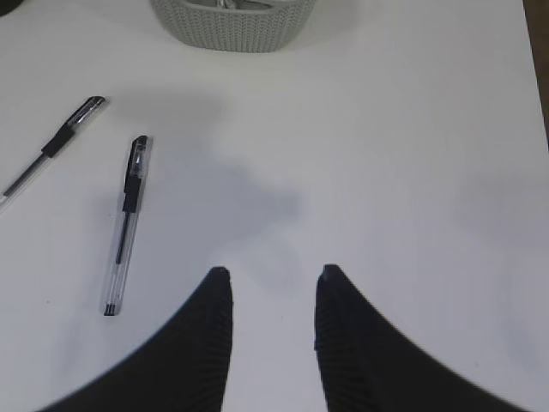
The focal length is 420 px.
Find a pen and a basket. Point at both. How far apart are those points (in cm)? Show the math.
Pen: pixel (138, 162), depth ≈ 36.0 cm
Basket: pixel (260, 27), depth ≈ 34.7 cm
Difference across the image ≈ 15.1 cm
Depth difference = 36.0 - 34.7 = 1.3 cm
Straight-line distance = √(difference across the image² + depth difference²) = √(15.1² + 1.3²) = 15.2 cm
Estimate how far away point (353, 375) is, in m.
0.078
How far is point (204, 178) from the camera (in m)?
0.368
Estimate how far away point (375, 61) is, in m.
0.411
